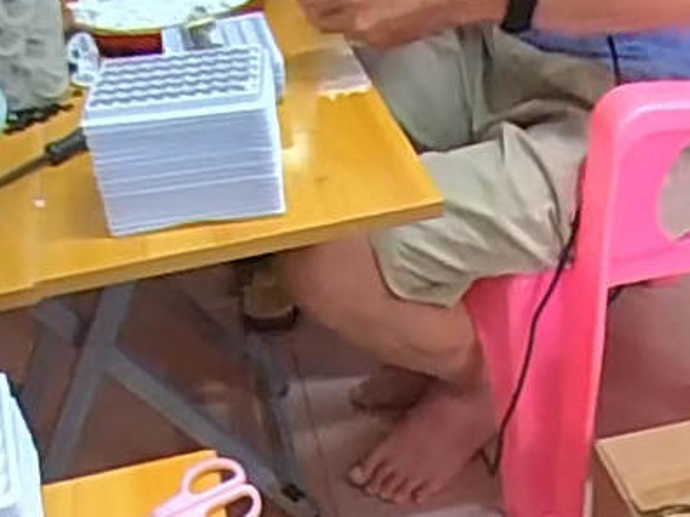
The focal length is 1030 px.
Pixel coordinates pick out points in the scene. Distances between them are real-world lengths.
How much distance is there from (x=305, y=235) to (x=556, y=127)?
299 mm

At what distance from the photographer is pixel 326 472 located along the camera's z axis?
1161mm

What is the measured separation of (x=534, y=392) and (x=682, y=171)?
270 millimetres

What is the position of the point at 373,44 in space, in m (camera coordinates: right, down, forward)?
(0.026, -0.192, 0.929)

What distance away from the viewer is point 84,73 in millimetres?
938

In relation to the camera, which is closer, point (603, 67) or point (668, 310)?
point (603, 67)

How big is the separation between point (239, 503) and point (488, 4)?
1.814 feet

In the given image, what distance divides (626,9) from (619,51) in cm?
11.8

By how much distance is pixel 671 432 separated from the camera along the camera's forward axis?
1.001 m

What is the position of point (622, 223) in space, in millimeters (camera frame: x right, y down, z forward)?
(255, -31, 951)

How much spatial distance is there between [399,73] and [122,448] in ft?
1.921

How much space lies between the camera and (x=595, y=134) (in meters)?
0.883

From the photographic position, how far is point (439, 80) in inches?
42.87

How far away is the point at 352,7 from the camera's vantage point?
88.1cm

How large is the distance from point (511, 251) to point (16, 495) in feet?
1.845

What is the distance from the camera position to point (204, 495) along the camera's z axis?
525 mm

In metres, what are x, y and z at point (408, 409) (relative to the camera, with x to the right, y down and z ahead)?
(0.078, 0.186, 1.254)

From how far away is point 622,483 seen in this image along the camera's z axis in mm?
953

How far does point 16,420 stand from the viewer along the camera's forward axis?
0.533 metres

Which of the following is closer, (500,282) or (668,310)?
(500,282)
